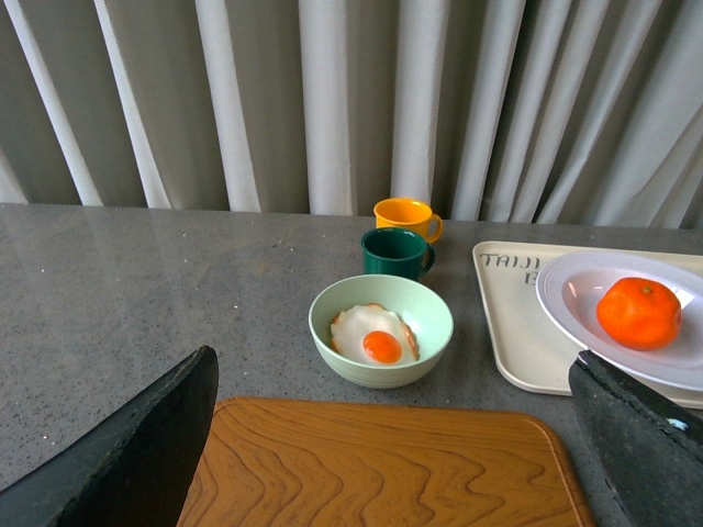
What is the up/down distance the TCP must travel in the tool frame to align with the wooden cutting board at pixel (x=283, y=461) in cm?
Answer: down by 20.9 cm
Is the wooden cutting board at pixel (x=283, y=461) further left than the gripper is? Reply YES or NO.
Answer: YES
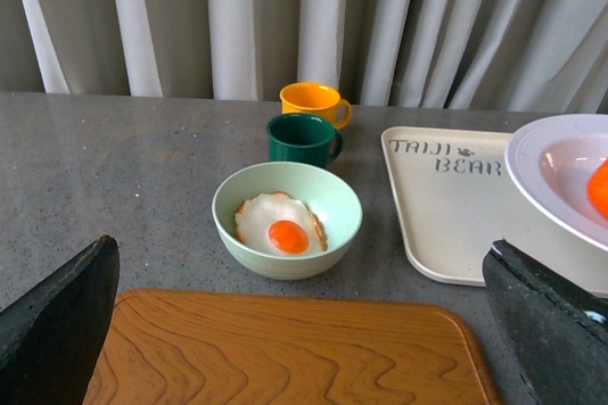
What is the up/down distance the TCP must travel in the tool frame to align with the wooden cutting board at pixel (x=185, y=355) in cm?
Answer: down by 20.8 cm
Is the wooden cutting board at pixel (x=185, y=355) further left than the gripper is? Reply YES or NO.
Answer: YES
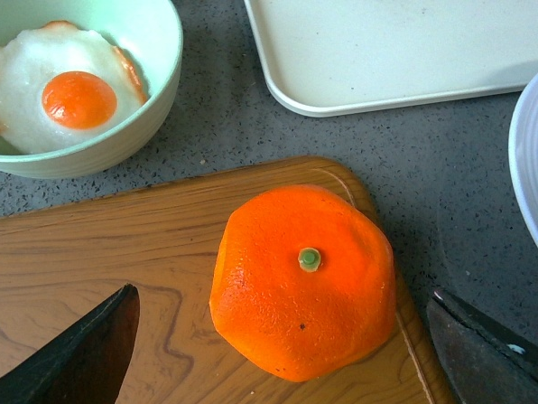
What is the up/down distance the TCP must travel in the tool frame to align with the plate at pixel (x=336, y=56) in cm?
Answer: up by 4.5 cm
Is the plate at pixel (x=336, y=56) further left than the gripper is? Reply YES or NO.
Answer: NO
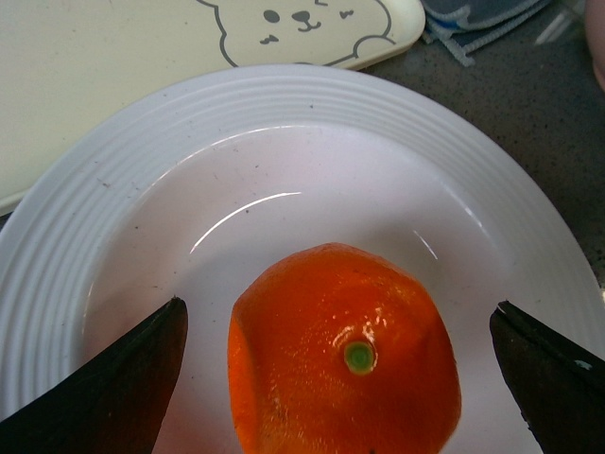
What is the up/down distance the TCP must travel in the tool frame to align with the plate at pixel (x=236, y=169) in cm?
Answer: up by 1.5 cm
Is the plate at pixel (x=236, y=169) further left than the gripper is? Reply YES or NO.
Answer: YES
